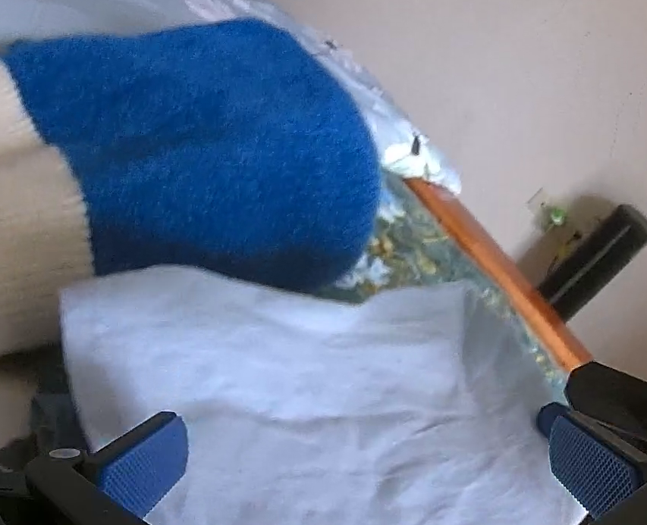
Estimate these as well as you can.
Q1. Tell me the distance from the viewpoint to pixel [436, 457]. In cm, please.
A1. 22.7cm

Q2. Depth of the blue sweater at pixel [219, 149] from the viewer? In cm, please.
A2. 30.3cm

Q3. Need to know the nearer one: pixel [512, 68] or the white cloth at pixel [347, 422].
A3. the white cloth at pixel [347, 422]

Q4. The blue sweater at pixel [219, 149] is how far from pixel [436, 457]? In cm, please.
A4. 19.4cm

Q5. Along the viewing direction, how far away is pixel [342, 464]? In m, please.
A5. 0.201m

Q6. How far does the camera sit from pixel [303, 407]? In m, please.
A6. 0.212m

